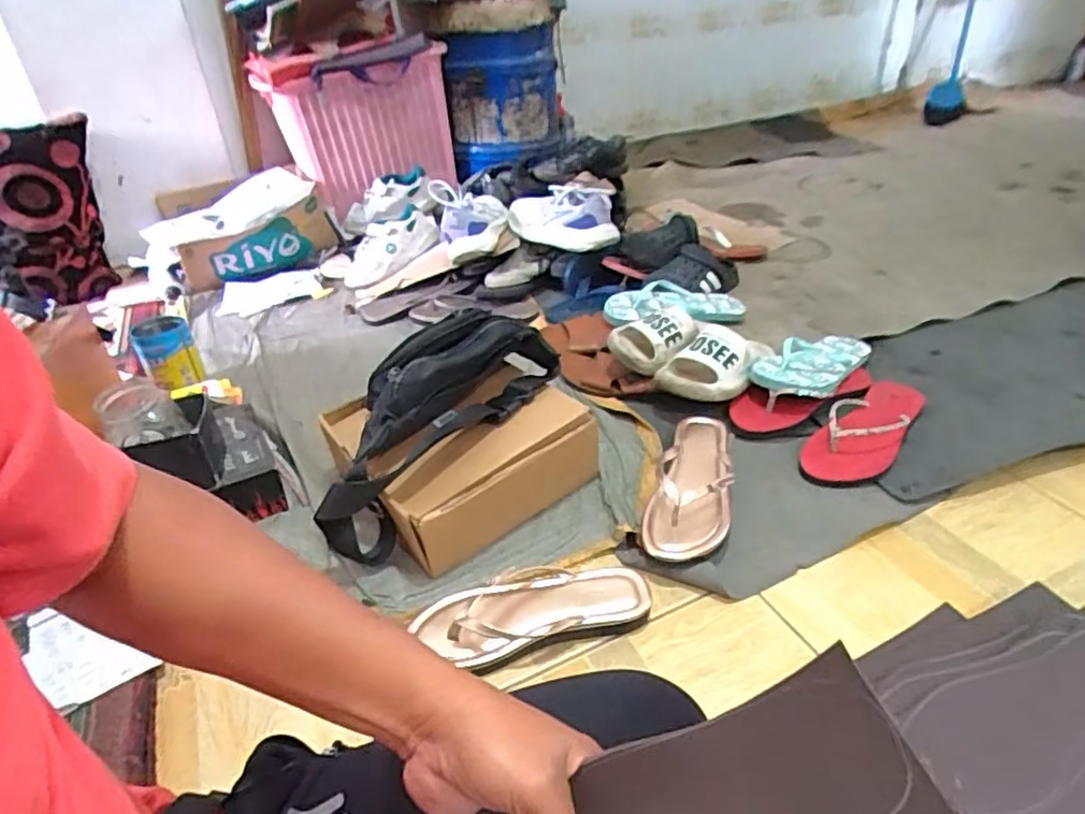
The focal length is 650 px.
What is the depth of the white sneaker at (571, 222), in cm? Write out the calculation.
Edge pixels: (509, 226), (617, 226)
Real span across the line of sight ≈ 20.7 cm
Span in pixels = 617 - 509 = 108 px
Depth = focal length × real span / span in pixels = 650 × 20.7 / 108 = 124.6 cm
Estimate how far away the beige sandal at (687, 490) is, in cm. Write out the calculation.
Edge pixels: (701, 416), (679, 563)
Real span across the line of sight ≈ 18.0 cm
Span in pixels = √((701 - 679)² + (563 - 416)²) = 149 px
Depth = focal length × real span / span in pixels = 650 × 18.0 / 149 = 78.5 cm
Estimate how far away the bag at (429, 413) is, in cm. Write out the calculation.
Edge pixels: (529, 324), (327, 544)
Real span across the line of sight ≈ 36.6 cm
Span in pixels = √((529 - 327)² + (544 - 324)²) = 299 px
Depth = focal length × real span / span in pixels = 650 × 36.6 / 299 = 79.6 cm
